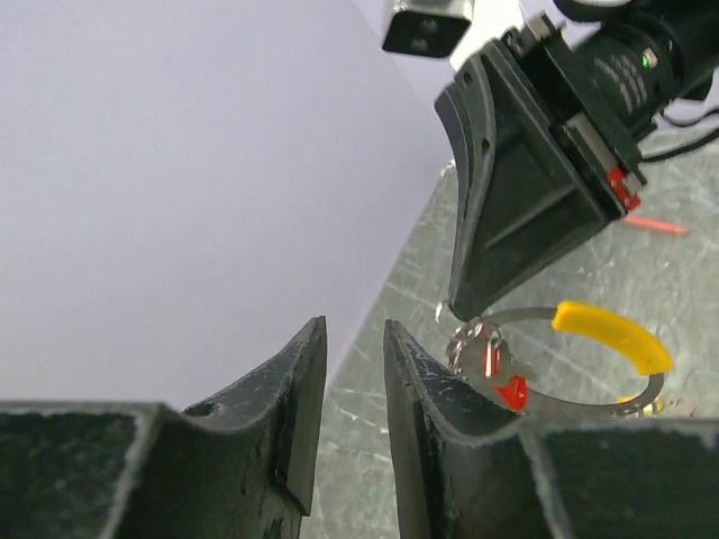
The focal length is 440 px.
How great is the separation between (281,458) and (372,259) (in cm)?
84.9

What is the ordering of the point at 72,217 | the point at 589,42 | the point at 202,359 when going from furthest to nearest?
1. the point at 202,359
2. the point at 72,217
3. the point at 589,42

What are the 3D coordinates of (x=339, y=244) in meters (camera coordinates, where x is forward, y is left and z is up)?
(0.863, 0.037, 0.055)

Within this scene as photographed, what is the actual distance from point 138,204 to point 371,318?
471 millimetres

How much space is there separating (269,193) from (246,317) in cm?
21.5

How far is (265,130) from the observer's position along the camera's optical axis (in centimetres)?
74.2

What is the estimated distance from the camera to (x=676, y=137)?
68.0 cm

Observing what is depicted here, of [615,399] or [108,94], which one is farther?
[108,94]

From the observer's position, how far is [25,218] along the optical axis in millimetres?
544

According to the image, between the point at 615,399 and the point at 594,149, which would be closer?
the point at 594,149

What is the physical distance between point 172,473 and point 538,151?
0.204 meters

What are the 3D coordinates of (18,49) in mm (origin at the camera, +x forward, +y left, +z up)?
(530, 413, 270)

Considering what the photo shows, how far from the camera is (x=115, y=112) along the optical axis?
0.598 m

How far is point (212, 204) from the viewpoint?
694 millimetres

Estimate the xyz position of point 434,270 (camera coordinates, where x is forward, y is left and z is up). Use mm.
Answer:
(858, -147, 5)

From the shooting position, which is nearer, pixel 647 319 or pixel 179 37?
pixel 647 319

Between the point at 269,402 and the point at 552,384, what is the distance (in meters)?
0.589

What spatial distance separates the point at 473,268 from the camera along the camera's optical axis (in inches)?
8.09

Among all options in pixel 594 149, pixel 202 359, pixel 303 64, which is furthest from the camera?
pixel 303 64

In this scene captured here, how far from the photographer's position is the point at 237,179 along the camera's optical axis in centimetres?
71.7

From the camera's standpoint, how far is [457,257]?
215 mm

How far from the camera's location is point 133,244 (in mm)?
624

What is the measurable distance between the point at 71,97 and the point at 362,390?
62.4cm
